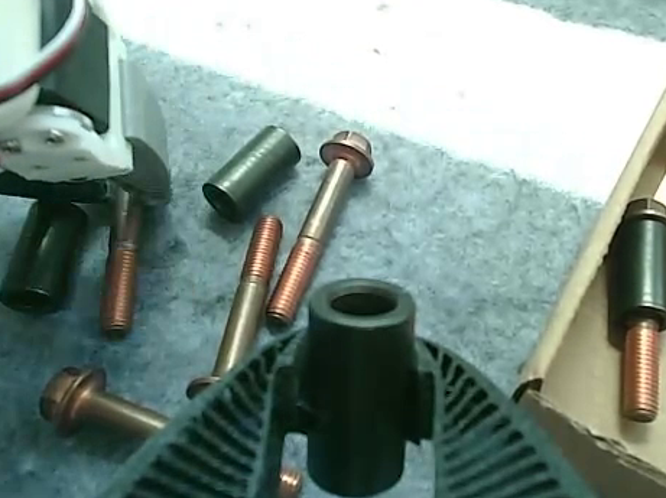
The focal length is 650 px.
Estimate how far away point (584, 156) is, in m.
0.26
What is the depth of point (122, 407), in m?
0.18
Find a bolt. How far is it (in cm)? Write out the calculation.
Pixel: (346, 153)
Edges: (292, 321), (355, 133)
Apparent size = sqrt((355 - 292)^2 + (321 - 133)^2) = 198 px
True size: about 7.1 cm
Depth = focal length * true size / apparent size = 650 * 7.1 / 198 = 23.3 cm
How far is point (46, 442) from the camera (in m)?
0.18
